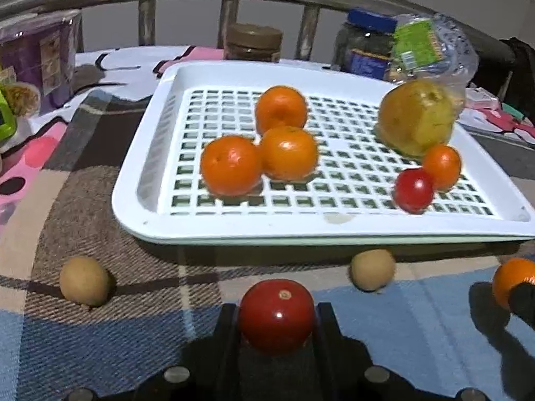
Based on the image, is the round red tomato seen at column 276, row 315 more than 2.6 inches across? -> no
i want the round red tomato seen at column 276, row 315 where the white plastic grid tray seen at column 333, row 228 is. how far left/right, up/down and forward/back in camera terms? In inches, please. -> right: 1.1 inches, up: 1.2 inches, forward: 1.9 inches
